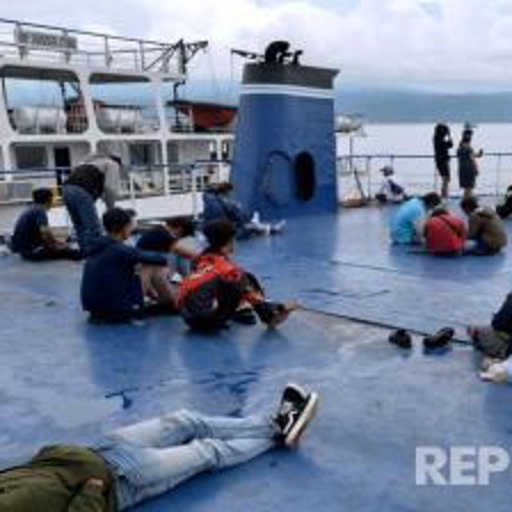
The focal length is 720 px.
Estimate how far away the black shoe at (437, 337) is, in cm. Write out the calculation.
Opposite edges: (423, 346), (455, 331)
Physical size across the line of sight ≈ 29.8 cm
Size in pixels = √((455 − 423)² + (346 − 331)²) = 35 px
Distance from the camera = focal length × physical size / size in pixels = 720 × 29.8 / 35 = 613.0 cm
